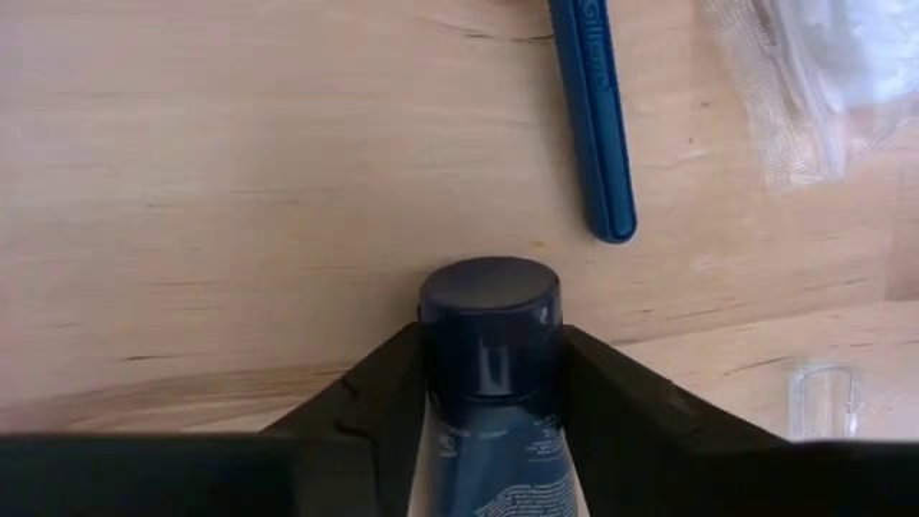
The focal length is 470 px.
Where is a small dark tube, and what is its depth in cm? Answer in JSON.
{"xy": [494, 445], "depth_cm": 9.0}
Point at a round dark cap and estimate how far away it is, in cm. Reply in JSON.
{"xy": [488, 305], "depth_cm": 8.2}
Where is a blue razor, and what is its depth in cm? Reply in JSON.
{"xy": [596, 117], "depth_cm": 9.7}
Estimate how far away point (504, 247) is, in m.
0.112
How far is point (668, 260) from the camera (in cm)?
12.8
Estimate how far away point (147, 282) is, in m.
0.090
